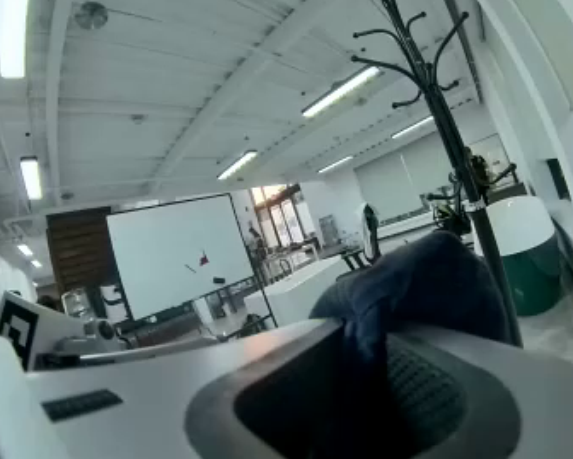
**Please report the distance between the lens and the point at (524, 214). [metres] Digits only.**
1.58

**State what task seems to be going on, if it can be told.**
Unclear, possibly handling dark cloth

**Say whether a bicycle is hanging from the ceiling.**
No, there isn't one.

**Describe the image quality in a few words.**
Slightly blurry, with wide-angle distortion

